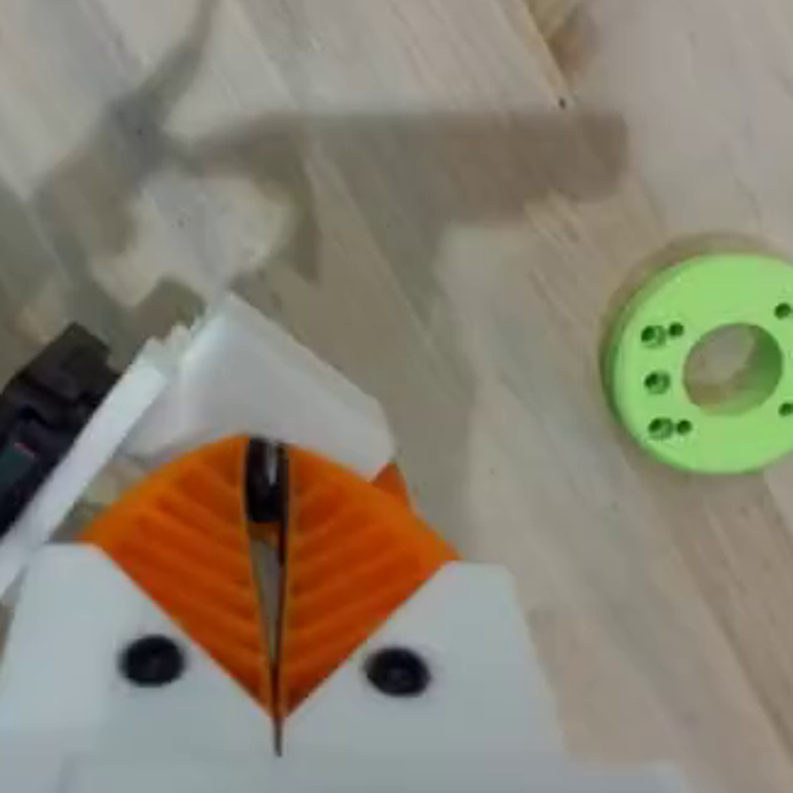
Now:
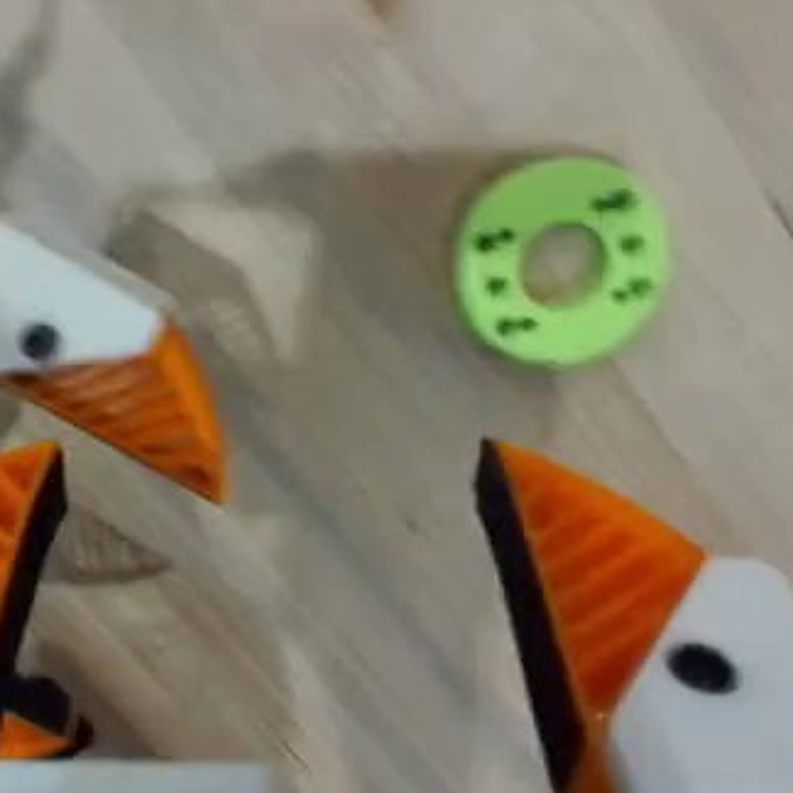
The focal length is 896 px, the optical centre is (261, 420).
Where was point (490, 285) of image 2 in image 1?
[649, 379]
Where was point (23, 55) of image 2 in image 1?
[170, 66]
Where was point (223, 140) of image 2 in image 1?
[378, 188]
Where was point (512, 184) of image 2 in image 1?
[691, 276]
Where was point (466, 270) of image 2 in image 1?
[625, 361]
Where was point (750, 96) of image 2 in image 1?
out of view
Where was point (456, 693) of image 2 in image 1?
hidden
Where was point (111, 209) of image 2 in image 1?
[243, 246]
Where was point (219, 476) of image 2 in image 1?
hidden
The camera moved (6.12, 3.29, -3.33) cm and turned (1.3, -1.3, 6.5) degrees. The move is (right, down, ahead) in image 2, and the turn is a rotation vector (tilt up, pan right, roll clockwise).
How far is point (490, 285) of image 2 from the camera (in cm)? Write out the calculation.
Same point in image 1: (649, 379)
Lens distortion: small
With the camera's turn undone = (649, 379) rotated by (-1.3, 1.3, -6.5) degrees = (667, 354)
Parallax in x = 667 - 490 = 177 px
Pixels from centre = 667 - 261 = 406 px
Depth = (focal length × move right - pixels from centre × move ahead) / parallax = (896 × 6.12 - 406 × (-3.33)) / 177 = (5483.52 - (-1351.98)) / 177 = 6835.5 / 177 = 38.6 cm
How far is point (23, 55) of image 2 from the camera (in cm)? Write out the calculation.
Same point in image 1: (170, 66)
Lens distortion: small
With the camera's turn undone = (170, 66) rotated by (-1.3, 1.3, -6.5) degrees = (153, 101)
Parallax in x = 153 - 23 = 130 px
Pixels from centre = 153 - 261 = -108 px
Depth = (focal length × move right - pixels from centre × move ahead) / parallax = (896 × 6.12 - (-108) × (-3.33)) / 130 = (5483.52 - 359.64) / 130 = 5123.88 / 130 = 39.4 cm
